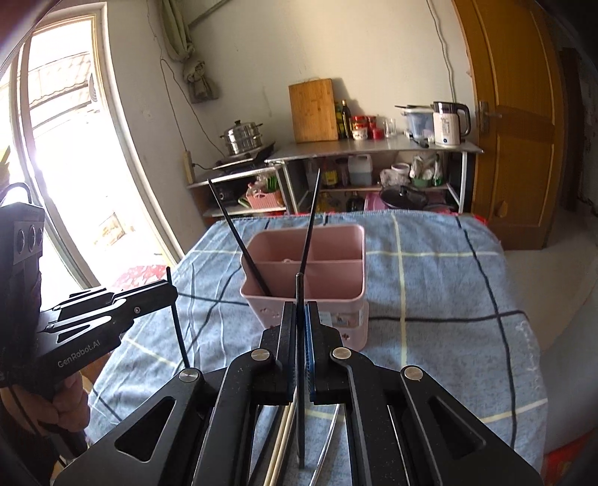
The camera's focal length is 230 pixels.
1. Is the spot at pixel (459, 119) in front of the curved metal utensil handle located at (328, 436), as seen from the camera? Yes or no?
No.
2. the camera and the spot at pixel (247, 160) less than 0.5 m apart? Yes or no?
No.
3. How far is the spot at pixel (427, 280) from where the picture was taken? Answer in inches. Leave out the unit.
13.5
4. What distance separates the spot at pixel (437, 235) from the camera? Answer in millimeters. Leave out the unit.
428
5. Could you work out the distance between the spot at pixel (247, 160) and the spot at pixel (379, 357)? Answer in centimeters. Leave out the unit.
128.3
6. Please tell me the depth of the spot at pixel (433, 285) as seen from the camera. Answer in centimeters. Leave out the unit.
33.2
